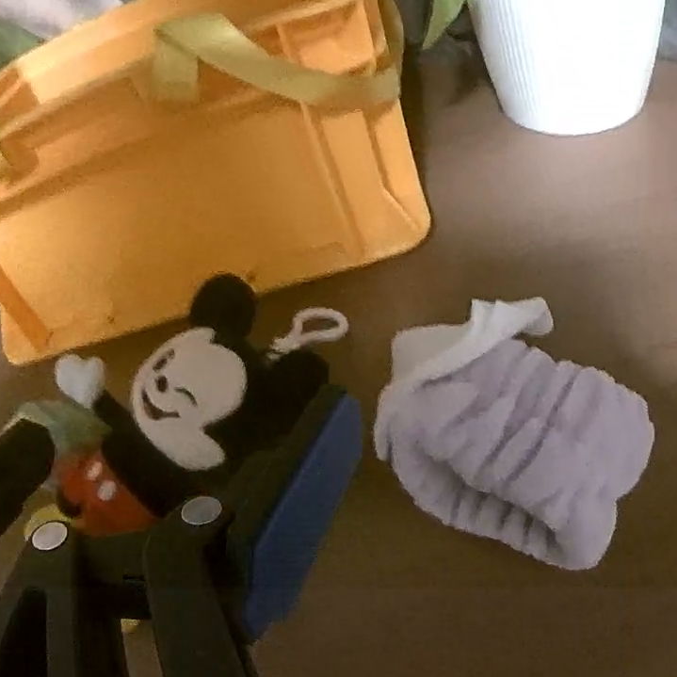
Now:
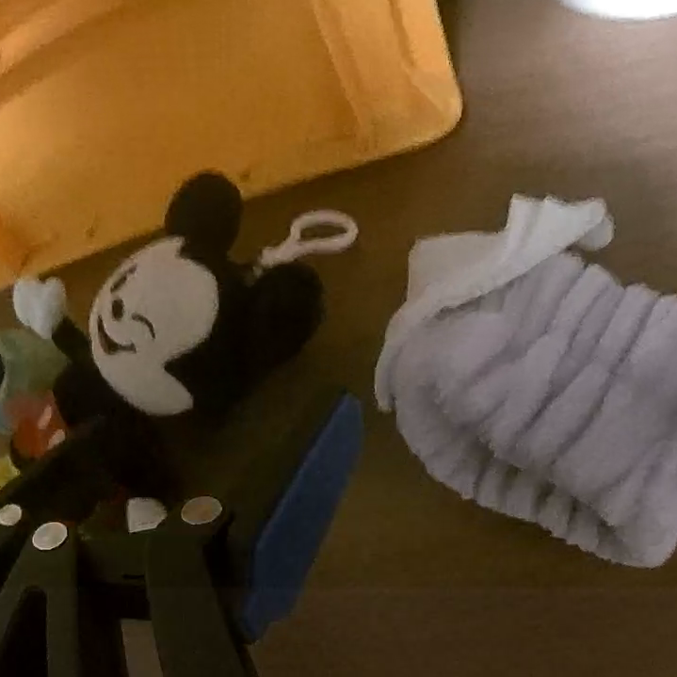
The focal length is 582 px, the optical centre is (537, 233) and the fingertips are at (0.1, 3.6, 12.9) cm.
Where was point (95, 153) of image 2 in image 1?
[117, 252]
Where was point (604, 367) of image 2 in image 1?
[543, 417]
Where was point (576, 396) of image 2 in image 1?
[523, 438]
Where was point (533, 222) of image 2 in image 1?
[488, 317]
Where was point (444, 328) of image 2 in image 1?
[427, 394]
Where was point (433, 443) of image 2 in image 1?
[420, 477]
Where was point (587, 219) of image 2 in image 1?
[531, 313]
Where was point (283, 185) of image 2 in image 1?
[285, 286]
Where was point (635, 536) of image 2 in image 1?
[572, 542]
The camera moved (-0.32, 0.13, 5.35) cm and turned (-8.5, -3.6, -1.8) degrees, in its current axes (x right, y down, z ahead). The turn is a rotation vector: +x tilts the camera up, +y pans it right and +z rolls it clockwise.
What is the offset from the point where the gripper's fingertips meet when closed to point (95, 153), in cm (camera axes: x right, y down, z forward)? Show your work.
Same point in image 1: (117, 252)
Lens distortion: too large to triangulate
Estimated depth ≈ 19.8 cm
Right of the camera ≈ -19.3 cm
Down from the camera ≈ -3.5 cm
Offset = (right, down, depth) - fingertips = (-19.3, -3.5, 19.8) - (0.1, 3.6, 12.9) = (-19.4, -7.1, 6.9) cm
Between the fingers? no
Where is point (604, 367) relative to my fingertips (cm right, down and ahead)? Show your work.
Same point in image 1: (543, 417)
Lens distortion: too large to triangulate
Estimated depth ≈ 12.3 cm
Right of the camera = (x - centre x) * depth / focal length = (604 - 537) * 12.3 / 582 = 1.4 cm
Down from the camera = (y - centre y) * depth / focal length = (367 - 233) * 12.3 / 582 = 2.8 cm
Offset = (right, down, depth) - fingertips = (1.4, 2.8, 12.3) - (0.1, 3.6, 12.9) = (1.3, -0.8, -0.6) cm
Between the fingers? yes
